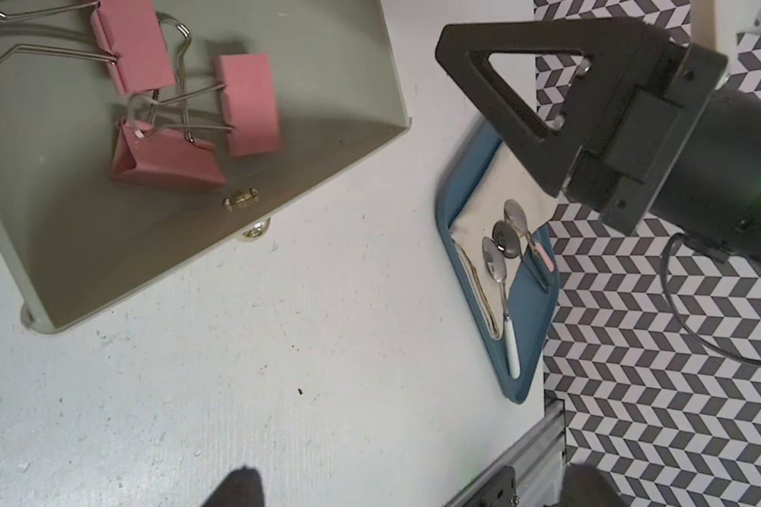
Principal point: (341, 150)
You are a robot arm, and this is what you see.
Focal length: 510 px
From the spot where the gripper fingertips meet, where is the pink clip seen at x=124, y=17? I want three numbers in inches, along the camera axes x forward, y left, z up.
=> 5.6, 4.8, 4.9
